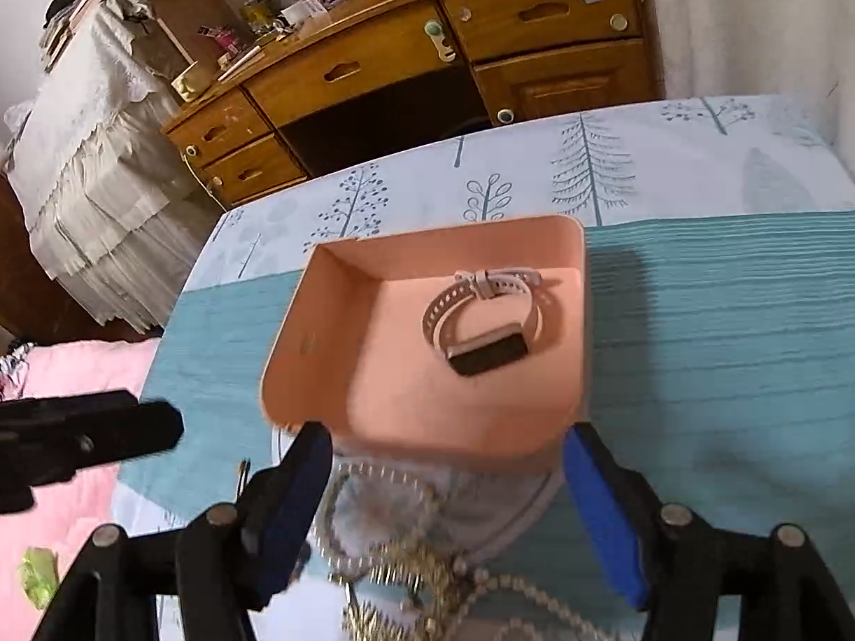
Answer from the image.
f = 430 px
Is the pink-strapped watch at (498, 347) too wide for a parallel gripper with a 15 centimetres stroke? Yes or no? no
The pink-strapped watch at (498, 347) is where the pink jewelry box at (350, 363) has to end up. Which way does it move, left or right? right
